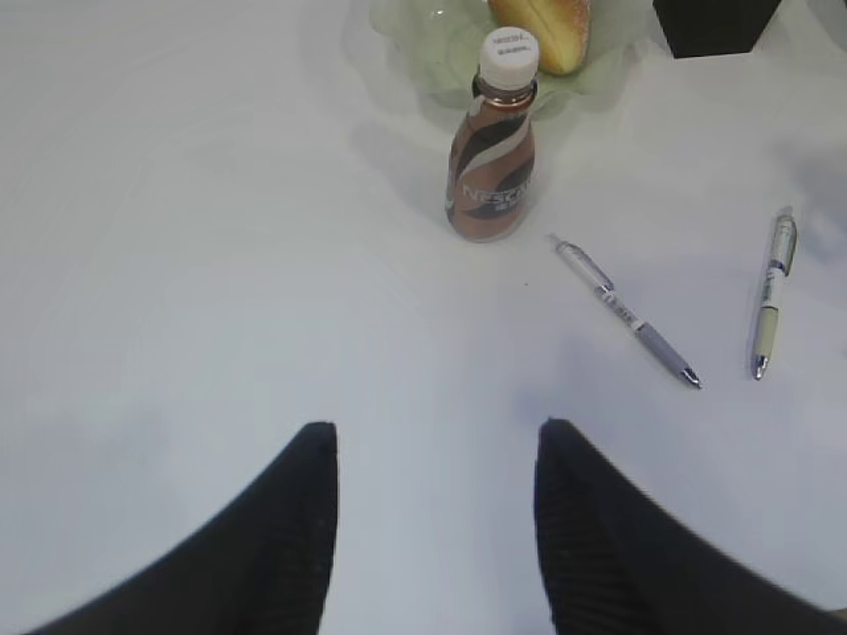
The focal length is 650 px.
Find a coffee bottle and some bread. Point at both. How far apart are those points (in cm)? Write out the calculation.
Coffee bottle: pixel (492, 152), depth ≈ 39.7 cm
Bread: pixel (560, 23), depth ≈ 51.3 cm
Gap across the image ≈ 14.2 cm
Depth gap = 51.3 − 39.7 = 11.6 cm
Total distance = √(gap across the image² + depth gap²) = √(14.2² + 11.6²) = 18.3 cm
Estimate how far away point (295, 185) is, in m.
0.504
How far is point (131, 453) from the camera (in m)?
0.414
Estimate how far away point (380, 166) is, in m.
0.513
